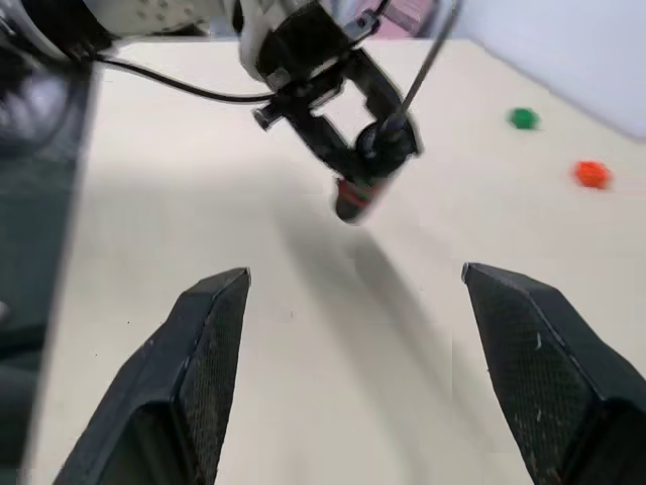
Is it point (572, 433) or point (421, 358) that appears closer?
point (572, 433)

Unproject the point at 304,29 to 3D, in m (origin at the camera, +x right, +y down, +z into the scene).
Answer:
(-0.006, -0.119, 0.219)

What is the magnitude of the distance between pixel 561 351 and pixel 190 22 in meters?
0.296

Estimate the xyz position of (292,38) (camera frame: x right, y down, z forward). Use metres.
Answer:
(-0.012, -0.114, 0.219)

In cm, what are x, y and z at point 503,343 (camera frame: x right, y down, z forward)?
(3.9, 2.1, 8.1)

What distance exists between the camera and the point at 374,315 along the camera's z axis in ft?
1.077

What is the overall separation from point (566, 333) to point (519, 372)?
1.4cm

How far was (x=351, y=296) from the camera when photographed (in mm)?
341

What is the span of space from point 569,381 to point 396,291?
289 mm

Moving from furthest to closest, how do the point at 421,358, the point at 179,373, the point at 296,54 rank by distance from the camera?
the point at 421,358 → the point at 296,54 → the point at 179,373

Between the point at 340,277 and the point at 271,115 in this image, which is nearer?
the point at 271,115

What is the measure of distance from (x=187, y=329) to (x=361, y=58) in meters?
0.238

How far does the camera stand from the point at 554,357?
64 mm

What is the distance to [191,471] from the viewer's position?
6.3 centimetres

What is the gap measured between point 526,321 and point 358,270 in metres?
0.290

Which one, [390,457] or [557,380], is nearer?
[557,380]

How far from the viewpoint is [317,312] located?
1.069 ft

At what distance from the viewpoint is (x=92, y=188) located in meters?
0.427

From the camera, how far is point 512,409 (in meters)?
0.077

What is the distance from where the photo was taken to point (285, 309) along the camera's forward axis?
326 millimetres

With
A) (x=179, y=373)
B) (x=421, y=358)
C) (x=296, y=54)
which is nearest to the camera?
(x=179, y=373)

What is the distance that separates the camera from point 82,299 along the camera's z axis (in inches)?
12.62
